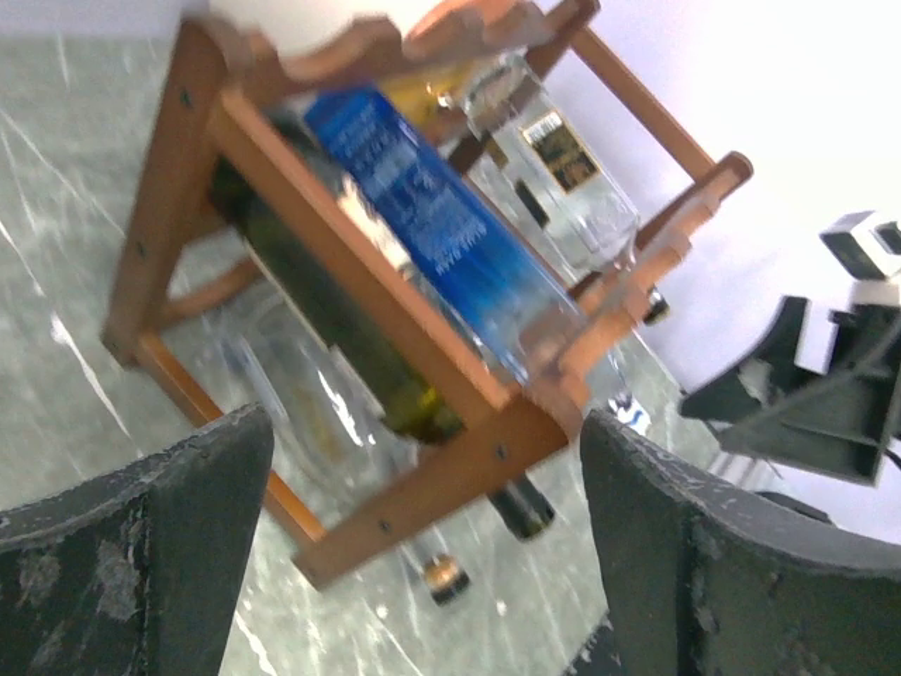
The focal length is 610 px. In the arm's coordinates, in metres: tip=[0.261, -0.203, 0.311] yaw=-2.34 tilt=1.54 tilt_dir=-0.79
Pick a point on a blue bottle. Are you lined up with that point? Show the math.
Blue bottle: pixel (473, 259)
Going straight down, the gripper lands at: (159, 633)
Error right in the image ≈ 0.097 m
Error up in the image ≈ 0.200 m
Image right, in the arm's axes = (cos(yaw), sin(yaw)) = (cos(-2.34), sin(-2.34)) = (-0.696, -0.718)
Image up, in the arm's axes = (-sin(yaw), cos(yaw)) = (0.718, -0.696)
Move = error right × image right + error up × image up = 0.097 × (-0.696, -0.718) + 0.200 × (0.718, -0.696) = (0.076, -0.209) m
Target = tip + move = (0.261, -0.203) + (0.076, -0.209) = (0.337, -0.412) m
Length of the move = √(0.076² + (-0.209)²) = 0.222 m
Lined up (within 0.02 m)? 0.222 ≥ 0.02, so no
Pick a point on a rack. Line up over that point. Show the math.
Rack: pixel (232, 78)
Going straight down, the gripper lands at: (159, 633)
Error right in the image ≈ -0.069 m (measured in the arm's xy plane; from this camera angle, the point appears right of the landing spot)
Error up in the image ≈ 0.163 m
Image right, in the arm's axes = (cos(yaw), sin(yaw)) = (cos(-2.34), sin(-2.34)) = (-0.696, -0.718)
Image up, in the arm's axes = (-sin(yaw), cos(yaw)) = (0.718, -0.696)
Move = error right × image right + error up × image up = -0.069 × (-0.696, -0.718) + 0.163 × (0.718, -0.696) = (0.165, -0.064) m
Target = tip + move = (0.261, -0.203) + (0.165, -0.064) = (0.426, -0.267) m
Length of the move = √(0.165² + (-0.064)²) = 0.177 m
Already lined up (within 0.02 m)? 0.177 ≥ 0.02, so no
